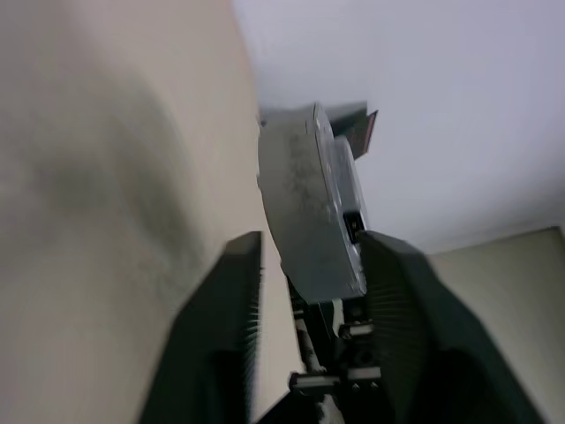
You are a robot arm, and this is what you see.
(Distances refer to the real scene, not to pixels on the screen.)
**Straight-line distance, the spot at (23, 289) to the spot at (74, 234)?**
2.6cm

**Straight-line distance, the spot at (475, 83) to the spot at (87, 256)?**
98.9cm

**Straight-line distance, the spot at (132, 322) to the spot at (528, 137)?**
110.2cm

